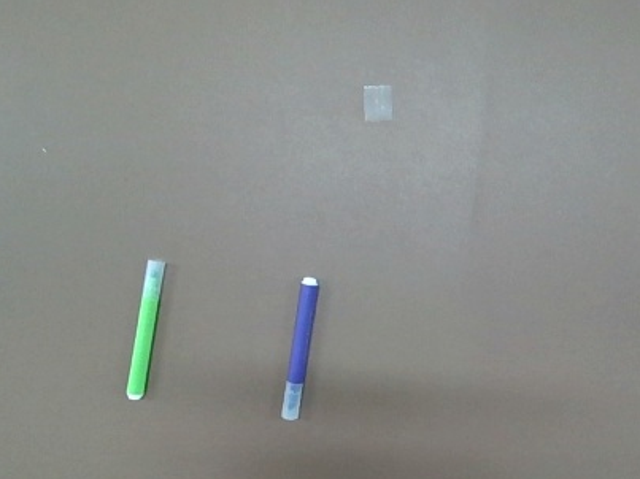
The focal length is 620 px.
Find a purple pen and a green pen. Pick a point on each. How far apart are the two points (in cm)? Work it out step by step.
Purple pen: pixel (308, 287), depth ≈ 55.1 cm
Green pen: pixel (156, 267), depth ≈ 55.9 cm
Difference across the image ≈ 14.1 cm
Depth difference = 55.9 - 55.1 = 0.8 cm
Straight-line distance = √(difference across the image² + depth difference²) = √(14.1² + 0.8²) = 14.1 cm
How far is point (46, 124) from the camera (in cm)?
54.7
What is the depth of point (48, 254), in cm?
56.4
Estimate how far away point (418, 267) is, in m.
0.550
